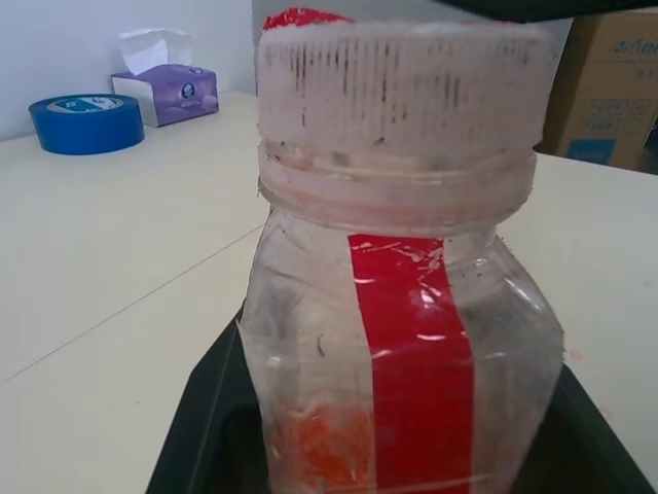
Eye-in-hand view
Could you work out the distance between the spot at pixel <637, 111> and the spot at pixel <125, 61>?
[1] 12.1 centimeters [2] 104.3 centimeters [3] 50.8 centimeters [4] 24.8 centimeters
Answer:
2
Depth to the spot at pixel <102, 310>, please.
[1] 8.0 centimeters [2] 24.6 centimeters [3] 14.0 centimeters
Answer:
2
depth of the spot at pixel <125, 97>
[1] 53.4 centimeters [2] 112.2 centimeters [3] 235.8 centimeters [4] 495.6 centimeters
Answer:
1
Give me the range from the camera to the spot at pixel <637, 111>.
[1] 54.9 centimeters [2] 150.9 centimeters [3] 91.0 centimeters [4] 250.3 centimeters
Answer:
3
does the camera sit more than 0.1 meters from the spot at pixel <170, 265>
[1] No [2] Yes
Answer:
2
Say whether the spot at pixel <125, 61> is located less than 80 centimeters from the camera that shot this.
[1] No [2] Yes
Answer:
2
